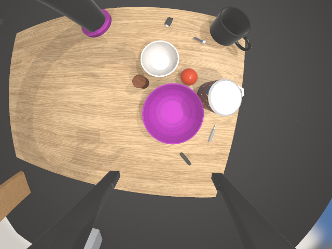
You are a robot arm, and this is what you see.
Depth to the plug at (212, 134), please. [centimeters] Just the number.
38.4

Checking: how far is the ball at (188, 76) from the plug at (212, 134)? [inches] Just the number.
6.6

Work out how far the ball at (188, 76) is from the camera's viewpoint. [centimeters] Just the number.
31.7

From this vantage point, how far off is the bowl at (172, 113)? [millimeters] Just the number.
375

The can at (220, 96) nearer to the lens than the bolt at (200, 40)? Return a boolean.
true

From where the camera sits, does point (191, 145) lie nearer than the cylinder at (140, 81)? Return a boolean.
false

